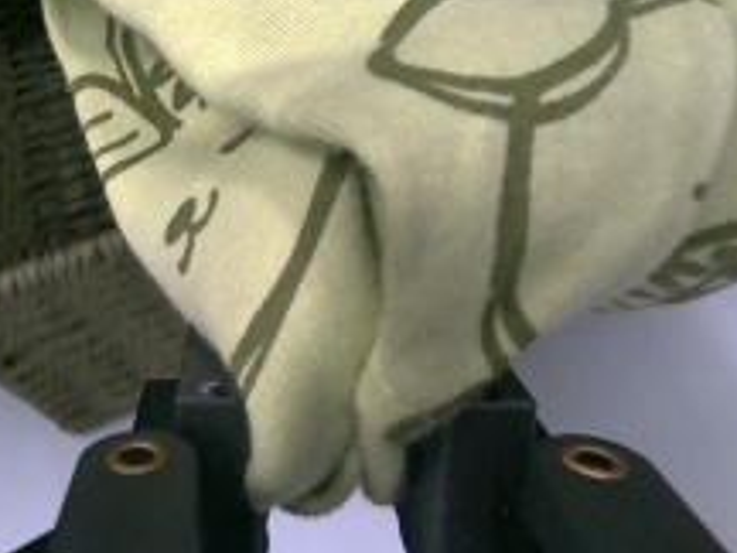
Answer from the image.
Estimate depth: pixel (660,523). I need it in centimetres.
6.8cm

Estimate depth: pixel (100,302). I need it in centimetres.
23.3cm

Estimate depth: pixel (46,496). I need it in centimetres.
29.3cm

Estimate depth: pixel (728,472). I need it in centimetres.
28.8cm

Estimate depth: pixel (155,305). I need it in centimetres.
24.7cm

